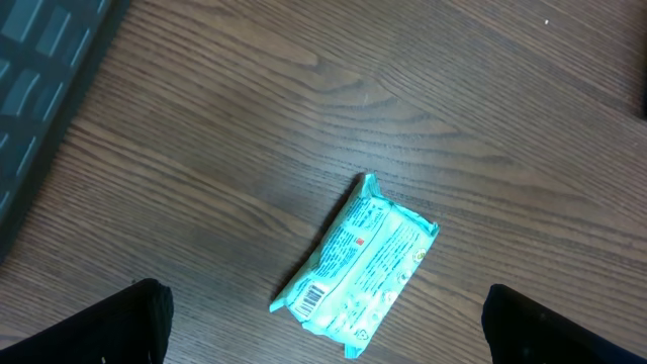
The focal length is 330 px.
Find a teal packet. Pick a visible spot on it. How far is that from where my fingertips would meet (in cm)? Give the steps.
Where the fingertips would meet: pixel (321, 299), depth ≈ 9.5 cm
Teal packet: pixel (340, 293), depth ≈ 24.6 cm
Ahead = object depth - fingertip depth = 24.6 - 9.5 = 15.1 cm
Right of the fingertips ≈ 1.3 cm
Down from the fingertips ≈ 4.9 cm
Total distance = √(ahead² + right² + down²) = √(15.1² + 1.3² + 4.9²) = 15.9 cm
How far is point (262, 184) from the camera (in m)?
0.26
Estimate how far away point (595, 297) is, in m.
0.30
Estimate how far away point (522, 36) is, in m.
0.28
